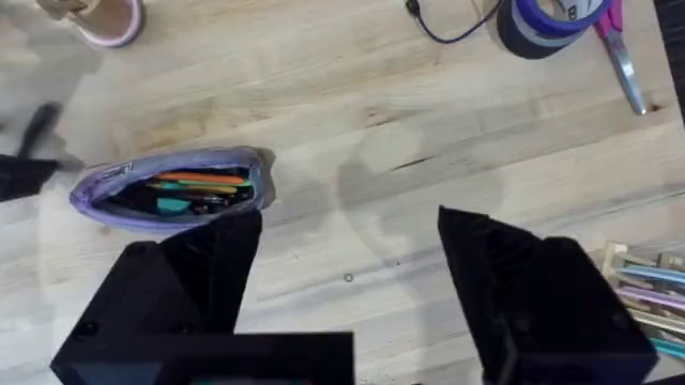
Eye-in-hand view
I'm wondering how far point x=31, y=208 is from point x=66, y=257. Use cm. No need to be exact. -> About 8 centimetres.
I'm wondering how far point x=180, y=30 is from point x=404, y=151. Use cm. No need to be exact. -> About 33 centimetres.
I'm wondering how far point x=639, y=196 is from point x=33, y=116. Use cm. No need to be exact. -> About 78 centimetres.
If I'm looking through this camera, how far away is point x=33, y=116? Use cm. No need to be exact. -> About 51 centimetres.
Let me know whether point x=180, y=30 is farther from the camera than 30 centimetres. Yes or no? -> Yes.
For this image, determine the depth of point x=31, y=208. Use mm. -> About 514 millimetres.
